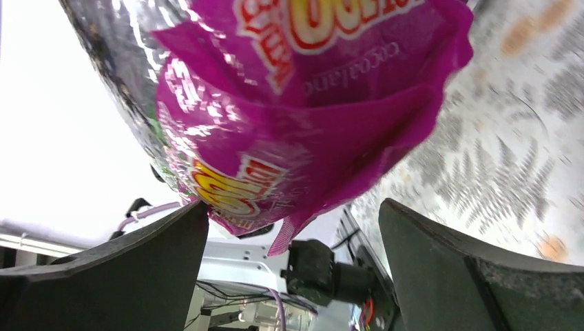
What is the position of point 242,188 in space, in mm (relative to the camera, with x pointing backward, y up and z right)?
(-122, -8, -22)

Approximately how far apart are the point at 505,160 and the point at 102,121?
0.831 m

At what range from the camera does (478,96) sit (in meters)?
0.345

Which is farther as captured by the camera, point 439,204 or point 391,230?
point 439,204

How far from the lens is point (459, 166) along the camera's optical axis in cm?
34.8

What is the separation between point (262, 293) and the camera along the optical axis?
79.1 centimetres

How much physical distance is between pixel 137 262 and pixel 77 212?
88.9 centimetres

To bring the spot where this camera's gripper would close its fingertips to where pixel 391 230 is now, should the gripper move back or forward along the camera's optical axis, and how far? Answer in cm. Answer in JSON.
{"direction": "back", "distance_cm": 2.0}

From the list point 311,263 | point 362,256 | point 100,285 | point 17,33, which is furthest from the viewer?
point 17,33

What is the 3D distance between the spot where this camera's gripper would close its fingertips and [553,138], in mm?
230

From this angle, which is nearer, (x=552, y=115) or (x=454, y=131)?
(x=552, y=115)

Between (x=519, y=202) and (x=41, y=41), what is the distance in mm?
971

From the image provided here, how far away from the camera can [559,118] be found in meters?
0.237

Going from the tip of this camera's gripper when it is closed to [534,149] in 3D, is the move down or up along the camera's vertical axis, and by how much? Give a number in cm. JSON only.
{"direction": "up", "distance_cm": 3.5}

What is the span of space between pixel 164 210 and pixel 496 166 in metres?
0.417

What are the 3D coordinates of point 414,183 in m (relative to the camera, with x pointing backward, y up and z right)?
(-0.446, -0.022, 0.180)

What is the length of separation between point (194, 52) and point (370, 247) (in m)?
0.533

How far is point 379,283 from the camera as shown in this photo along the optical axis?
0.458m

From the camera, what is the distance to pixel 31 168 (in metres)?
0.762

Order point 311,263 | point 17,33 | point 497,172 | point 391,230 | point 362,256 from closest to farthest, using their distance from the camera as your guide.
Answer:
point 391,230, point 497,172, point 311,263, point 362,256, point 17,33

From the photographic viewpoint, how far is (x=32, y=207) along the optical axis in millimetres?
783

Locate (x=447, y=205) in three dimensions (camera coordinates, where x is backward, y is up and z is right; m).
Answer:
(-0.353, -0.043, 0.182)

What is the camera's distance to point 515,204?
0.258 meters

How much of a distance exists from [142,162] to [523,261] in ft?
2.706

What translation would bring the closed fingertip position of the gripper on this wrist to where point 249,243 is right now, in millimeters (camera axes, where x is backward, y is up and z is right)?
(-334, -102, -73)

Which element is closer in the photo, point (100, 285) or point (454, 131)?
point (100, 285)

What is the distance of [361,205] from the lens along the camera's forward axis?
66.7 centimetres
